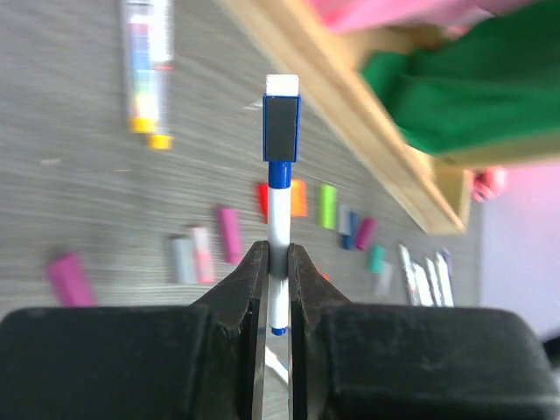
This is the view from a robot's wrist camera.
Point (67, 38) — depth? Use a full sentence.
Looking through the camera, point (67, 38) is about 7.3 inches away.

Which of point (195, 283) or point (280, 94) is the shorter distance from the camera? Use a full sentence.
In the comparison between point (195, 283) and point (280, 94), the closer to the camera is point (280, 94).

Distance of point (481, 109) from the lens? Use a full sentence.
Point (481, 109) lies at roughly 12.6 inches from the camera.

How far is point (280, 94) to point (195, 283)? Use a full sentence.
As the crow flies, point (280, 94) to point (195, 283) is 6.4 inches.

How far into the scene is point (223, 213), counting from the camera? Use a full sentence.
Point (223, 213) sits 9.7 inches from the camera.

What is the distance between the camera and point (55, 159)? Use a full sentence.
The estimated depth of point (55, 159) from the camera is 7.0 inches.

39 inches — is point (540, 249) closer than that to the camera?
yes

